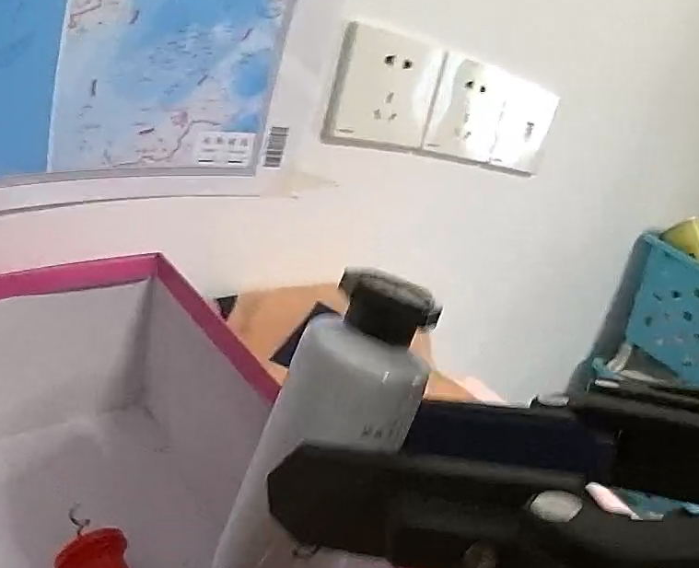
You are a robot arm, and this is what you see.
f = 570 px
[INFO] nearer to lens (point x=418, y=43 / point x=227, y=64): point x=227, y=64
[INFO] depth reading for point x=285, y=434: 0.097 meters
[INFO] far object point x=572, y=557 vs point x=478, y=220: point x=478, y=220
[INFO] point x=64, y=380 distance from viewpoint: 0.286 meters
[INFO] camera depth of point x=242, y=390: 0.235 meters
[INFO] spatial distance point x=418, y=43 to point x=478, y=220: 0.189 meters
